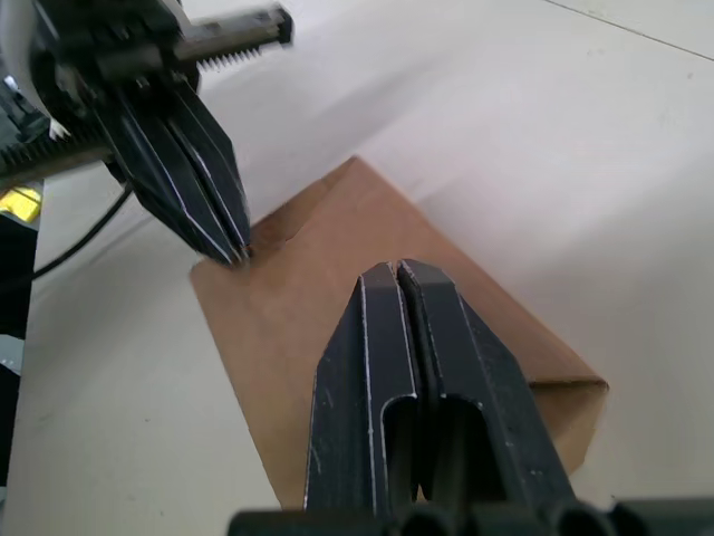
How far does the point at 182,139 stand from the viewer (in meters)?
0.14

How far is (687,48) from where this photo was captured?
0.24 m

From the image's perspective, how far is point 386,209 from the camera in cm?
13.1

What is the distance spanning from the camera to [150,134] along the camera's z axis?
5.20 inches

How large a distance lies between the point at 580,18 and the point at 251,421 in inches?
12.30

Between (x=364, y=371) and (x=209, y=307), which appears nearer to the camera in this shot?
(x=364, y=371)

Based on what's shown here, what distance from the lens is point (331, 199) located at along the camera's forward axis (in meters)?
0.14

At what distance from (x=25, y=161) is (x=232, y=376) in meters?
0.10

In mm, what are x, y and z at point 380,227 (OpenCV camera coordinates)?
(8, -10, 127)

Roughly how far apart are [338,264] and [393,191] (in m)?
0.03

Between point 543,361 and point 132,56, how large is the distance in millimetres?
141

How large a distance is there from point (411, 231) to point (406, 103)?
0.18m

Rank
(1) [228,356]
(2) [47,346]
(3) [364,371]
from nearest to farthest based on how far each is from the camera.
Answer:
1. (3) [364,371]
2. (1) [228,356]
3. (2) [47,346]

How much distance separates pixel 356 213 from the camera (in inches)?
5.24

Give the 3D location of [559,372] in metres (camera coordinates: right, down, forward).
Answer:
(0.040, 0.021, 0.085)

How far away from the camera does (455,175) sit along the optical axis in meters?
0.23

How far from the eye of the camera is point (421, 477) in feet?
0.22

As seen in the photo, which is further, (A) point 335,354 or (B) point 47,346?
(B) point 47,346

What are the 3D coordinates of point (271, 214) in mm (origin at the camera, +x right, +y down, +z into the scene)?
(-28, -16, 146)

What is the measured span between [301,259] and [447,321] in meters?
0.07

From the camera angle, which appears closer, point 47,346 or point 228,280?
point 228,280

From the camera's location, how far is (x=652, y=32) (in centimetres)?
25.5

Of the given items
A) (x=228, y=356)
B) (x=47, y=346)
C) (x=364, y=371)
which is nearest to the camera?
(x=364, y=371)
